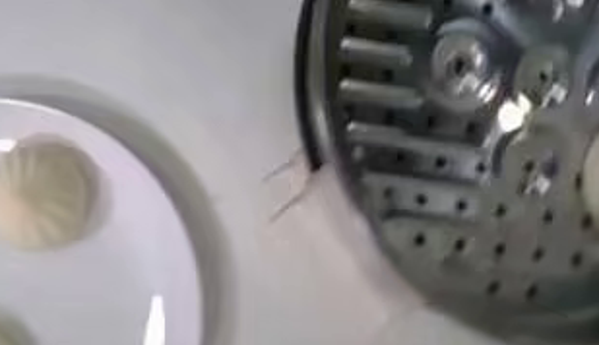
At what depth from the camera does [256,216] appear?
1.677ft

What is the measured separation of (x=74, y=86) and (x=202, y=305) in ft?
0.66

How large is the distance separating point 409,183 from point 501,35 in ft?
0.33

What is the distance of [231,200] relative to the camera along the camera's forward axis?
50.9cm

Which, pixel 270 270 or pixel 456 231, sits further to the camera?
pixel 270 270

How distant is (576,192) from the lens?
1.284ft

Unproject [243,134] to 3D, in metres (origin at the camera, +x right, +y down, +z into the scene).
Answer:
(-0.046, -0.029, 0.511)

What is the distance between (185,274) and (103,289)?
6.8 cm

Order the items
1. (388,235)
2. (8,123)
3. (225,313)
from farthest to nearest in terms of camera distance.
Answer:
1. (225,313)
2. (8,123)
3. (388,235)

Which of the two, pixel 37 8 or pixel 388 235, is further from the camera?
pixel 37 8

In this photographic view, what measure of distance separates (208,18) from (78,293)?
0.788 feet

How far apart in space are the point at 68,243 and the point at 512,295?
32.6 cm

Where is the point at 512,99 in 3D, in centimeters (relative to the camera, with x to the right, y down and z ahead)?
(12.5, -4.2, 38.7)

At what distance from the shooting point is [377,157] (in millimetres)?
378

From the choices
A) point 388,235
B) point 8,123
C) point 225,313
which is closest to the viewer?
point 388,235

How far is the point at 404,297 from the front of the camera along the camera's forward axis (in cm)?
52.6

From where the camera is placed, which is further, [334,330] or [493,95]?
[334,330]

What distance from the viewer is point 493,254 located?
0.39 metres

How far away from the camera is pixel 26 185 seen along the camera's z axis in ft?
1.44

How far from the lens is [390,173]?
14.91 inches

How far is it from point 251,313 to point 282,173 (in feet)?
0.38

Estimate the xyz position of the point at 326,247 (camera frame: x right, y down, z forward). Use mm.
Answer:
(21, 62, 518)

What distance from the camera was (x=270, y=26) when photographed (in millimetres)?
516
